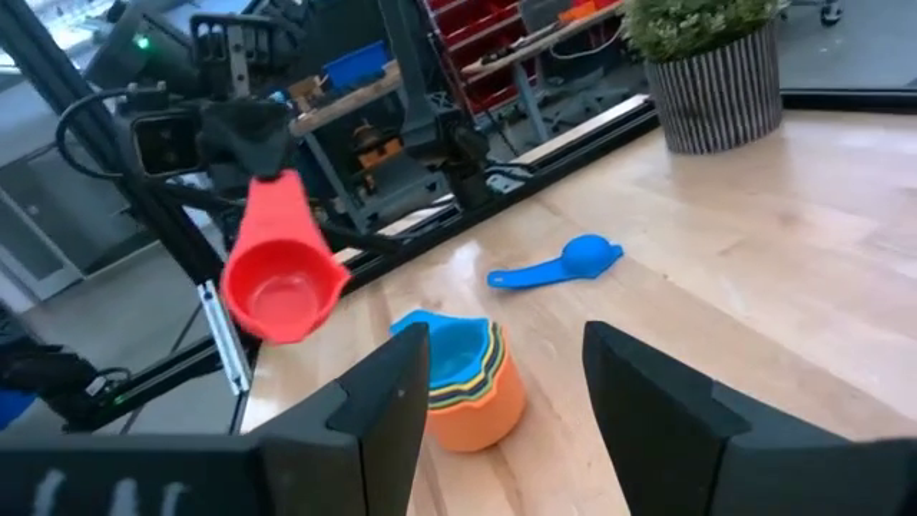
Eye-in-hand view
### Along the approach axis only, how far from the fingertips to the red measuring cup?
A) 58 cm
B) 29 cm
C) 8 cm
D) 15 cm
D

### How far apart sideways are the gripper tips and the red measuring cup, and in what direction?
A) 11 cm to the right
B) 11 cm to the left
B

